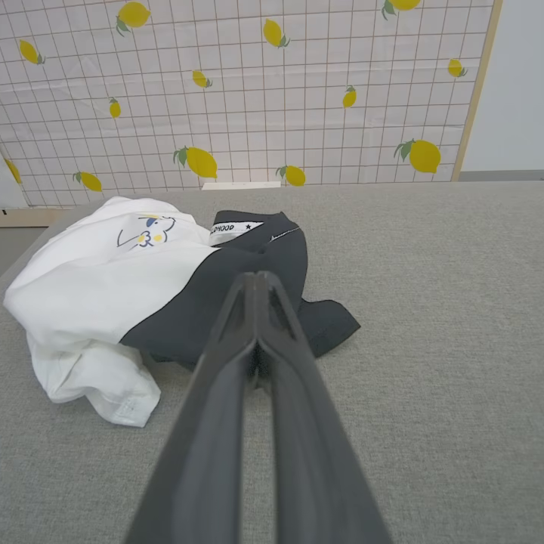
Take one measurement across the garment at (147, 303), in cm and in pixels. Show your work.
True size ≈ 21.0 cm
Opposite edges: (30, 351), (304, 240)
Apparent size = √((304 - 30)² + (351 - 240)²) = 296 px
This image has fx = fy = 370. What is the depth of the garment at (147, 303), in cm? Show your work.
Distance from the camera = focal length · true size / apparent size = 370 · 21.0 / 296 = 26.2 cm
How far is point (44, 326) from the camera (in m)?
0.24
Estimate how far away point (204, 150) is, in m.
0.98
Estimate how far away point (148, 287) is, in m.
0.25
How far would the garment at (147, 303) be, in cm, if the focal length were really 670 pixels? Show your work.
Distance from the camera = focal length · true size / apparent size = 670 · 21.0 / 296 = 47.5 cm
